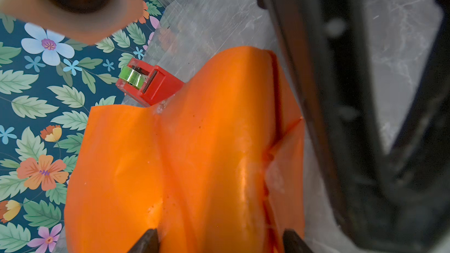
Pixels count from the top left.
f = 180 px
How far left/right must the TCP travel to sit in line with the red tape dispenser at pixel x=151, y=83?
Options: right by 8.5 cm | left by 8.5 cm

left by 8.5 cm

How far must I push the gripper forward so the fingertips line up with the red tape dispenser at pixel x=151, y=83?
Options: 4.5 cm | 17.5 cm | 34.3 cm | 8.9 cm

17.5 cm

